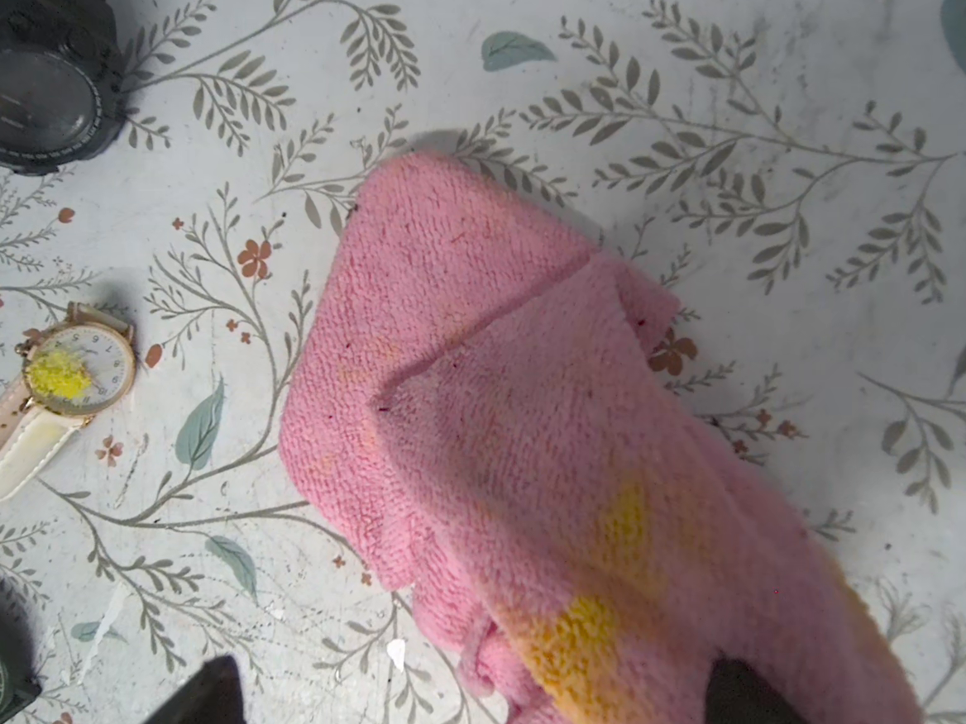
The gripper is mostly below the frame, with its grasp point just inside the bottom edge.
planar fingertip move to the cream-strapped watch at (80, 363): 5 inches left; 0 inches up
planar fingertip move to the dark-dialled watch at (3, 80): 6 inches left; 3 inches up
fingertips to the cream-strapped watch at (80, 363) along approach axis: 4 inches
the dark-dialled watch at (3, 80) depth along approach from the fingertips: 5 inches
